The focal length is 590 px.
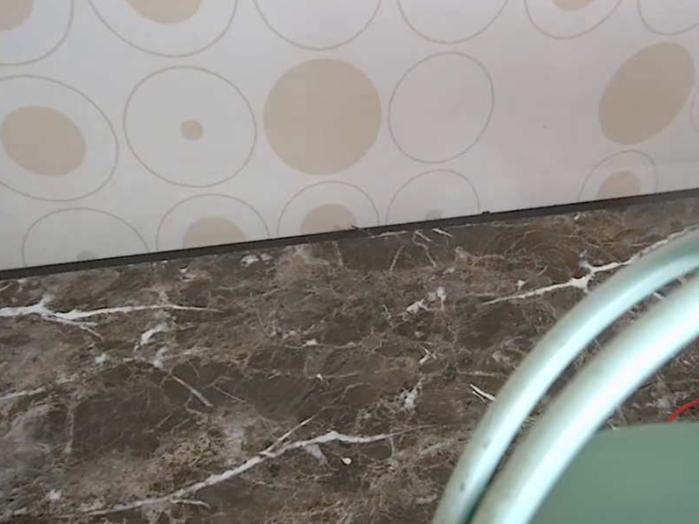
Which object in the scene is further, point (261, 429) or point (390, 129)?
point (390, 129)

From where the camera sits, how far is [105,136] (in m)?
0.518

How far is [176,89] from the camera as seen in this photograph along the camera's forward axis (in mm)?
504

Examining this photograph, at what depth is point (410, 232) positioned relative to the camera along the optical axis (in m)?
0.580

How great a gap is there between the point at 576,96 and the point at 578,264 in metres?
0.158

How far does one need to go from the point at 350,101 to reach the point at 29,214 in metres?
0.290

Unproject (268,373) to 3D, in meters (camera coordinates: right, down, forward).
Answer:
(-0.060, 0.082, 0.465)

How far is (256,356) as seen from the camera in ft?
1.564

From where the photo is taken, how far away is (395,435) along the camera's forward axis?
1.393ft

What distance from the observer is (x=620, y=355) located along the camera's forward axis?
70 millimetres

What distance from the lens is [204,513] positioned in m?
0.389

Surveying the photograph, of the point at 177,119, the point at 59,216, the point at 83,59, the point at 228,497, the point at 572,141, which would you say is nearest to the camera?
the point at 228,497

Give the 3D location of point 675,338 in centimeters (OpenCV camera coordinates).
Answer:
(4.1, 0.9, 6.8)

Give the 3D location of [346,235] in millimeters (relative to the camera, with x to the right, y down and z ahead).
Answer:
(0, -22, 580)

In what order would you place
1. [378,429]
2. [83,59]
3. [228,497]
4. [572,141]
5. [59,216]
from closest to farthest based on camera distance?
[228,497]
[378,429]
[83,59]
[59,216]
[572,141]

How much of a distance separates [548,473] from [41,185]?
0.546 m

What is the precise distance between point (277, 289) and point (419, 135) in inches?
7.58

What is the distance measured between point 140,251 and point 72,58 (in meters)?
0.173

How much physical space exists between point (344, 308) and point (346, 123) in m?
0.159

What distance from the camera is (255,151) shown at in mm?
551

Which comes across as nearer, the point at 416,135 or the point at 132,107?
the point at 132,107

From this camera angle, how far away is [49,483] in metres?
0.408

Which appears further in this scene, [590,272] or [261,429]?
[590,272]
